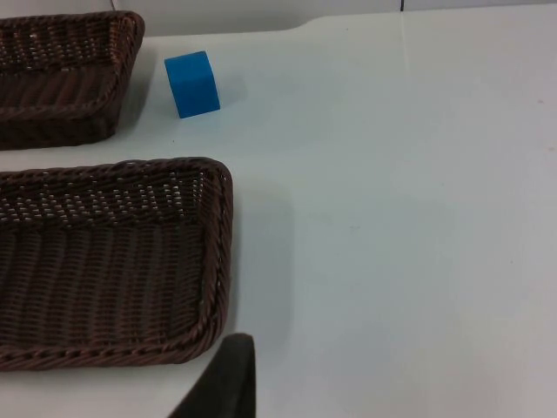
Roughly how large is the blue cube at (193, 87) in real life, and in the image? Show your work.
Real size ≈ 6.6 cm
Edges: (185, 54), (200, 113)
Apparent size = √((200 - 185)² + (113 - 54)²) = 61 px
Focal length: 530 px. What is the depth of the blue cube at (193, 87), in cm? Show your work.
Distance = focal length · real size / apparent size = 530 · 6.6 / 61 = 57.3 cm
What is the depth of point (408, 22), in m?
0.701
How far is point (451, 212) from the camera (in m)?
0.493
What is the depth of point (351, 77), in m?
0.640
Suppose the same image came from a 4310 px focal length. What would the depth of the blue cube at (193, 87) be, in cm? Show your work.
Distance = focal length · real size / apparent size = 4310 · 6.6 / 61 = 466.3 cm
